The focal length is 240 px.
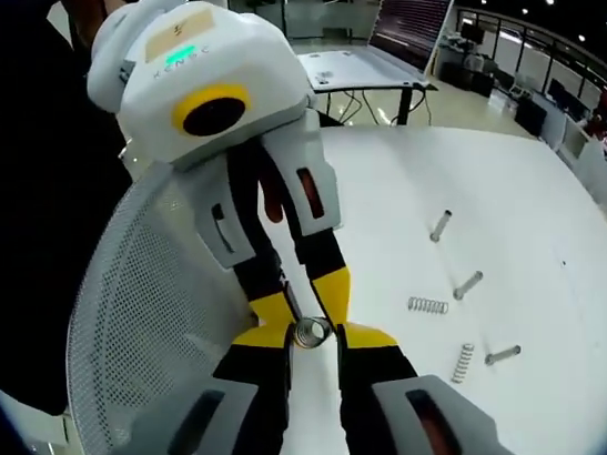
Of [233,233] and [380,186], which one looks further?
[380,186]

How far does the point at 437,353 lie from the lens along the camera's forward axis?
215 mm

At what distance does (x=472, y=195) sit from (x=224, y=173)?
17.83 inches

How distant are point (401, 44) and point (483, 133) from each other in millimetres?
389

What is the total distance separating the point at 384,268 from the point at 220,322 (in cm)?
21.9

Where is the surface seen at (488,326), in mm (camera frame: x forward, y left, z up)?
(221, -247, -136)

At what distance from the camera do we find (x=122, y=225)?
0.173 metres

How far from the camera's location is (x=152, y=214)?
0.204 metres

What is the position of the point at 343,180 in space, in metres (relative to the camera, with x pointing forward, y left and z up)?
(0.408, -0.071, 0.084)

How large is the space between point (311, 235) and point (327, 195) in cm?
2.2

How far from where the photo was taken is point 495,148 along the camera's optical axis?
49.5 cm

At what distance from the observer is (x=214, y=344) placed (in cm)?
23.4

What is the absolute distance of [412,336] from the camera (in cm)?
23.3

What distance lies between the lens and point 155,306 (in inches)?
7.35

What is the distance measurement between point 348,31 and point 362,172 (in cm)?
593.7

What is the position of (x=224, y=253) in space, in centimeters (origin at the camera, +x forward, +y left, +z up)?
(12.0, 4.2, -1.4)

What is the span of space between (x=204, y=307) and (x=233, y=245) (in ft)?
0.529

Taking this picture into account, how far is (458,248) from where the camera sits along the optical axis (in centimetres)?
30.4

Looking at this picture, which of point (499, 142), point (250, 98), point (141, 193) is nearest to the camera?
point (250, 98)

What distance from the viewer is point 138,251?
0.185 metres

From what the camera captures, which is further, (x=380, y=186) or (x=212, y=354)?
(x=380, y=186)

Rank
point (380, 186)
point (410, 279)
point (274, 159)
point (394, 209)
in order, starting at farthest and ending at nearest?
point (380, 186) > point (394, 209) > point (410, 279) > point (274, 159)

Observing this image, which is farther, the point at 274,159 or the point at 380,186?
the point at 380,186
